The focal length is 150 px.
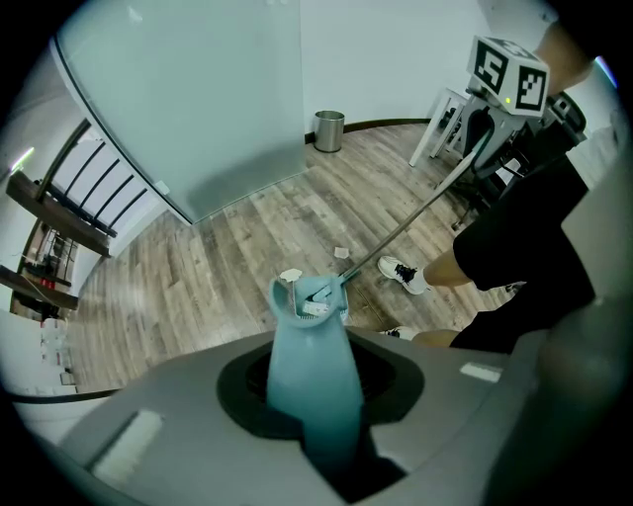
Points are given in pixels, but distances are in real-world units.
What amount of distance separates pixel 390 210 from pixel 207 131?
43.95 inches

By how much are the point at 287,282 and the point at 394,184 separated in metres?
1.035

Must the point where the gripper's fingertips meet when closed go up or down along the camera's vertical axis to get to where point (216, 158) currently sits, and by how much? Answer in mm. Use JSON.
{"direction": "up", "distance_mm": 548}

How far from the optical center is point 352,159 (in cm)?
110.0

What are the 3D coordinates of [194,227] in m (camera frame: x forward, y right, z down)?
(0.841, -0.830, -0.170)

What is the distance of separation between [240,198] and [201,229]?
34.1cm

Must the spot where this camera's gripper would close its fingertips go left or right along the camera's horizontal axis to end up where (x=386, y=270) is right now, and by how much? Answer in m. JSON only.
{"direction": "right", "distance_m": 0.347}

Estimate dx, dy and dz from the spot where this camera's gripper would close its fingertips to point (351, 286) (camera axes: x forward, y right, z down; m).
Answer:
(0.610, 0.168, 0.114)

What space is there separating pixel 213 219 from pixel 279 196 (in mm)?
473

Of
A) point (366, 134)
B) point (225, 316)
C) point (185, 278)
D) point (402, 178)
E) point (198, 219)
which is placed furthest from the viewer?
point (366, 134)

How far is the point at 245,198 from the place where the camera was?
36.51 inches

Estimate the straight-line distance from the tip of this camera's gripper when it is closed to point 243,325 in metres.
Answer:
0.704

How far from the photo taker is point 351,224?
852mm

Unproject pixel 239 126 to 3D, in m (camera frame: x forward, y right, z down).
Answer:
(0.549, -0.372, -0.616)

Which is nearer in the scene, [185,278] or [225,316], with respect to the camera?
[225,316]

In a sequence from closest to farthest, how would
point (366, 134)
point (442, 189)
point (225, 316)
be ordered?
point (442, 189)
point (225, 316)
point (366, 134)

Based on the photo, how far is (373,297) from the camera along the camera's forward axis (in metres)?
0.697

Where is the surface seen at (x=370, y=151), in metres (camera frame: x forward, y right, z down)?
(1.164, 0.496, -0.927)

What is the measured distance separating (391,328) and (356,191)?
2.829 ft

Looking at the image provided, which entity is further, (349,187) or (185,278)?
(349,187)

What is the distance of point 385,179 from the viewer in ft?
3.340

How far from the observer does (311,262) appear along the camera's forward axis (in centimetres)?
76.2

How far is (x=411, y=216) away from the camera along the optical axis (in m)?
0.291

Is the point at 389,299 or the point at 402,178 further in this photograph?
the point at 402,178

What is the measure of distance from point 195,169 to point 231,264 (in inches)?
21.85

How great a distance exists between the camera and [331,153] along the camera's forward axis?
1127 millimetres

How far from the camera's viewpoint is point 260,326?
63.8 cm
